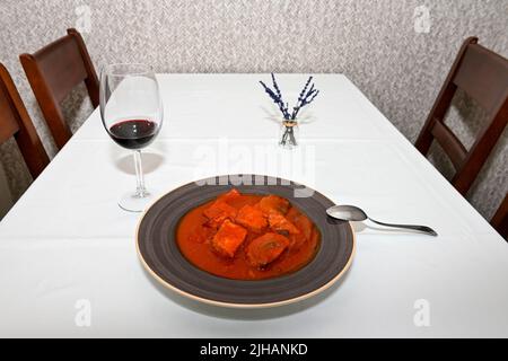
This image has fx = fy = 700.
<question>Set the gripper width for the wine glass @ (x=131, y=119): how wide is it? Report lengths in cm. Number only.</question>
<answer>8.8</answer>
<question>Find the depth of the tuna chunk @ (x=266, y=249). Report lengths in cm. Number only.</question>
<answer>88.9</answer>
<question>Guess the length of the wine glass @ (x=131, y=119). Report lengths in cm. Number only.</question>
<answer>22.0</answer>
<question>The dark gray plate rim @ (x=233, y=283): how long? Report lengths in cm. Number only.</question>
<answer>27.1</answer>
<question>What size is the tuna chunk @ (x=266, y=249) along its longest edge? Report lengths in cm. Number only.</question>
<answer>5.6</answer>
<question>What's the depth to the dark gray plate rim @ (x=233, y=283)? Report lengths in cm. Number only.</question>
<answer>85.5</answer>
